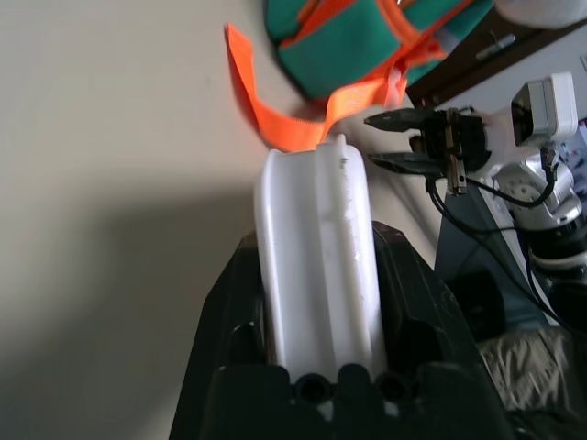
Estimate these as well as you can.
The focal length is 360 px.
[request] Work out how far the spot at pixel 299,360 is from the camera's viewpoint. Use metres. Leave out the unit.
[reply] 0.082
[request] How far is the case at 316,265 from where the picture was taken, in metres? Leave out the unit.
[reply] 0.086
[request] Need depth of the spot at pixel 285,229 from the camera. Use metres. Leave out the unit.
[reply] 0.088
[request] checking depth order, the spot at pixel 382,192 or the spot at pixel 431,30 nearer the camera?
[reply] spot at pixel 431,30
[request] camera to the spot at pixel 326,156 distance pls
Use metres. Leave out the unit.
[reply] 0.090
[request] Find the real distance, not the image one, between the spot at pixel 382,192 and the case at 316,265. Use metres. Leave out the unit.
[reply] 0.305
